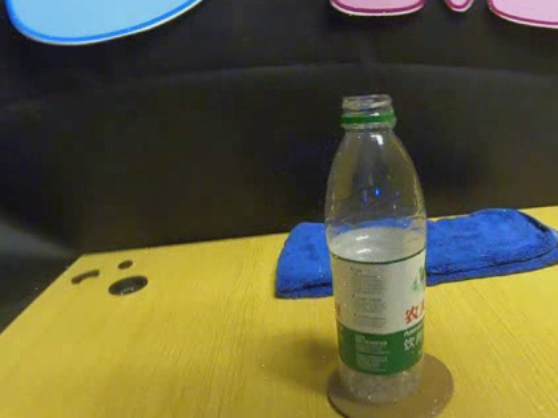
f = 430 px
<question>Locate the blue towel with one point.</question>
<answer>(469,247)</answer>
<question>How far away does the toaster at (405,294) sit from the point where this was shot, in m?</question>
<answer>No toaster in view</answer>
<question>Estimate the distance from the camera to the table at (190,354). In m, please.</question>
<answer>0.362</answer>
